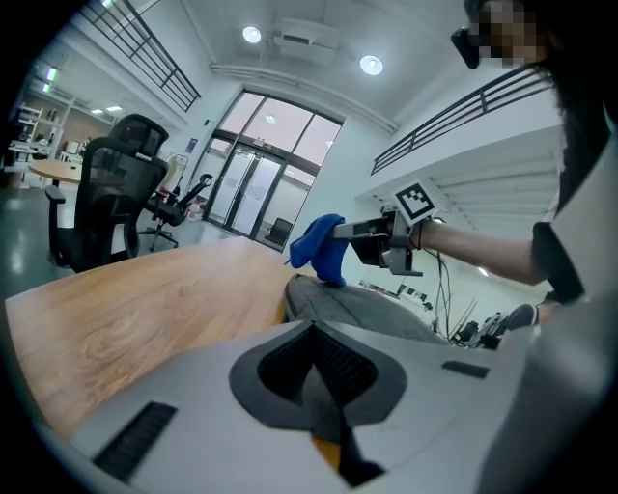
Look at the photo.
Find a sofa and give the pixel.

There isn't a sofa in this view.

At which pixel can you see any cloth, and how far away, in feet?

(322, 245), 1.0 ft

